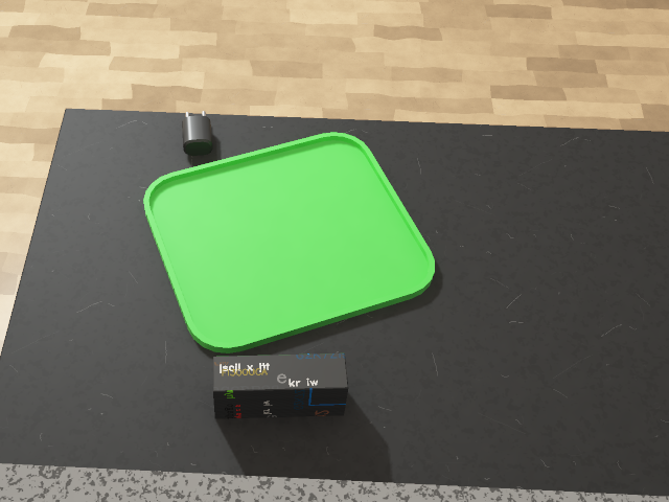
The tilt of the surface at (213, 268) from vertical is 90 degrees.
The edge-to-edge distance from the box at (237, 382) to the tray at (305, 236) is 0.034 metres.
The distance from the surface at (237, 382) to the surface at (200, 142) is 0.325 metres.
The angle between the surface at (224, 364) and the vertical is 90 degrees.
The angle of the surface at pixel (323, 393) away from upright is 1 degree.
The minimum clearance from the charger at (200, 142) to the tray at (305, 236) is 0.019 metres.
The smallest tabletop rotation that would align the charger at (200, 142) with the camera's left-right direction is 82 degrees.
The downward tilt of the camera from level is 52 degrees.
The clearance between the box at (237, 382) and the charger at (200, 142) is 0.295 metres.
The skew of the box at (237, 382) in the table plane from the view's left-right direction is 5 degrees.
